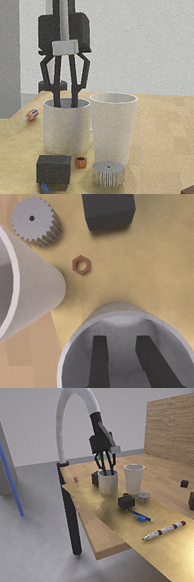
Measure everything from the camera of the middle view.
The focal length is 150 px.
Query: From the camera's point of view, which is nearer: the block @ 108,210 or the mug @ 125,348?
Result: It's the block.
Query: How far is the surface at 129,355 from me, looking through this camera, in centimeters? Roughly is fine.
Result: The camera is 17 centimeters from the surface at 129,355.
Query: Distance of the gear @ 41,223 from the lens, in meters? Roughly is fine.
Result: Roughly 0.16 meters.
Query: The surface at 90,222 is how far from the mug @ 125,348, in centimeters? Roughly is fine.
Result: Best guess: 14 centimeters.
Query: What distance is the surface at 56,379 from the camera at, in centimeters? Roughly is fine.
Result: Estimated at 18 centimeters.
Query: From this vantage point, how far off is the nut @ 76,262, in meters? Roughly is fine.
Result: It's about 0.17 meters away.
